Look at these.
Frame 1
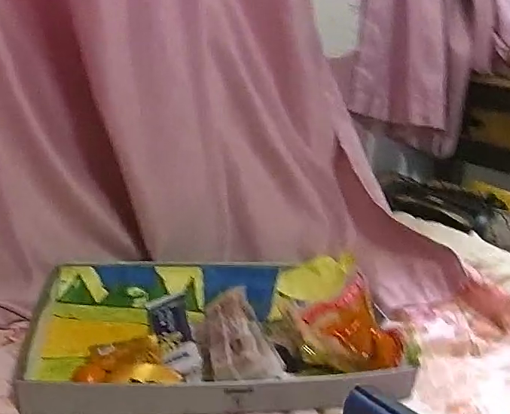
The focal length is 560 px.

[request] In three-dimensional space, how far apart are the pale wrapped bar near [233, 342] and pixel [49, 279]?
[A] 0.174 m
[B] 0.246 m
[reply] [B] 0.246 m
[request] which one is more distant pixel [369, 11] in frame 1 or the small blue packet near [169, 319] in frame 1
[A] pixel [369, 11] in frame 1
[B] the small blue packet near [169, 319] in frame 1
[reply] [A] pixel [369, 11] in frame 1
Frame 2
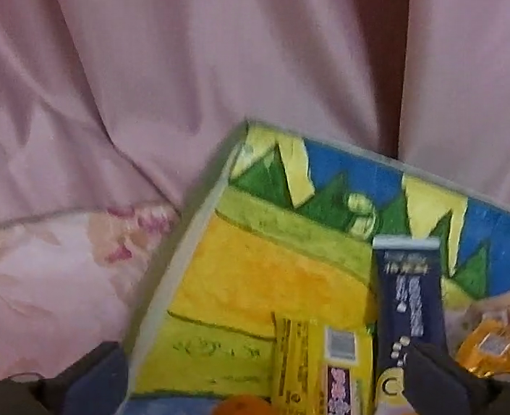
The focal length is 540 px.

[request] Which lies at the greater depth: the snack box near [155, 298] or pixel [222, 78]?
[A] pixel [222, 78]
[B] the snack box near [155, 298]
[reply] [A] pixel [222, 78]
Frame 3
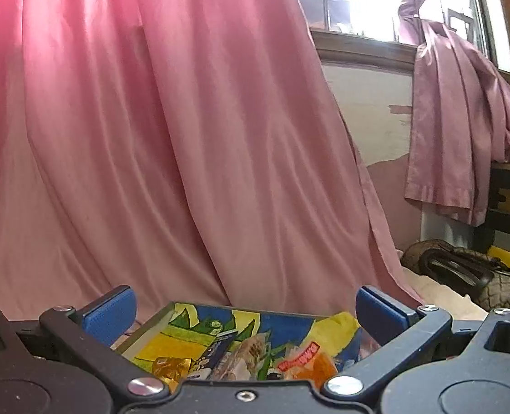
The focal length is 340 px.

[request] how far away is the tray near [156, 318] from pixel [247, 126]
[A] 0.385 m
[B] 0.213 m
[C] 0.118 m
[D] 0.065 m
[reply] [A] 0.385 m
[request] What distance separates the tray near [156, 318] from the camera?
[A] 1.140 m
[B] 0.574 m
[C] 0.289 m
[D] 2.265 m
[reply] [B] 0.574 m
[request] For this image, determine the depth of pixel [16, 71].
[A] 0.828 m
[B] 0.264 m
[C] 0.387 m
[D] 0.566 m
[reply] [D] 0.566 m
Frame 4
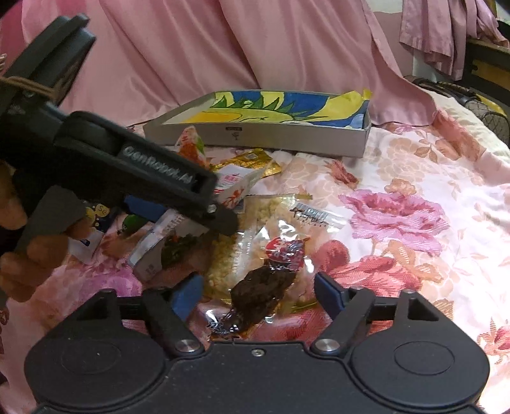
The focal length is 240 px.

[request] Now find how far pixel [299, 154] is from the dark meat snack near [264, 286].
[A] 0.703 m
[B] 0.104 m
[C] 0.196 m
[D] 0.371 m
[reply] [C] 0.196 m
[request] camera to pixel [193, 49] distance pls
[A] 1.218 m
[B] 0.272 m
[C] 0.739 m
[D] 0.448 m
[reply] [D] 0.448 m
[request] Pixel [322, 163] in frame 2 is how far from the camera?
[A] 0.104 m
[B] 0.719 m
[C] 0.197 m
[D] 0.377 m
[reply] [D] 0.377 m
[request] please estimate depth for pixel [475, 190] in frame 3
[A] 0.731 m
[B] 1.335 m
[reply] [A] 0.731 m
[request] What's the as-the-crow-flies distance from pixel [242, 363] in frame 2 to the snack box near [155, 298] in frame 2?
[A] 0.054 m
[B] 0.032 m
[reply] [A] 0.054 m
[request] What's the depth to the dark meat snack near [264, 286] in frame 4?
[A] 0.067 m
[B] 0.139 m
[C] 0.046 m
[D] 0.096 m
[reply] [B] 0.139 m
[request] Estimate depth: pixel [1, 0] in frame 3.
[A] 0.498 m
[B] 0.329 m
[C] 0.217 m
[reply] [A] 0.498 m
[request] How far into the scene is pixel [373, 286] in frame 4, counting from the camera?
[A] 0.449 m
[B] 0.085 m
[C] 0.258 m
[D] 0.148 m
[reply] [D] 0.148 m
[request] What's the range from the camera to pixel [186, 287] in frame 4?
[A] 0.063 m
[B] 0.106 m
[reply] [B] 0.106 m
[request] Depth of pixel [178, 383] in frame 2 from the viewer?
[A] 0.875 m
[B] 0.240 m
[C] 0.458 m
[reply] [B] 0.240 m
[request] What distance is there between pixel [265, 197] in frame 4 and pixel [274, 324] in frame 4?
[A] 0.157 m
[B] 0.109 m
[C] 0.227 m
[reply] [B] 0.109 m
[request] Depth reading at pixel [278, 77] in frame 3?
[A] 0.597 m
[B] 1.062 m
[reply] [A] 0.597 m
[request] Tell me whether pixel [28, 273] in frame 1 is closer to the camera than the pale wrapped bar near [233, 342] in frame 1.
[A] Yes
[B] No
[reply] [B] No
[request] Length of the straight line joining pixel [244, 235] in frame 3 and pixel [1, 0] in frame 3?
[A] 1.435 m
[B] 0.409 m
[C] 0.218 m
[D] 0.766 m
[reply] [D] 0.766 m
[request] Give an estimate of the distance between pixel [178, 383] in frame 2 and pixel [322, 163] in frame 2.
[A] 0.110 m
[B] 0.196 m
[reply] [B] 0.196 m
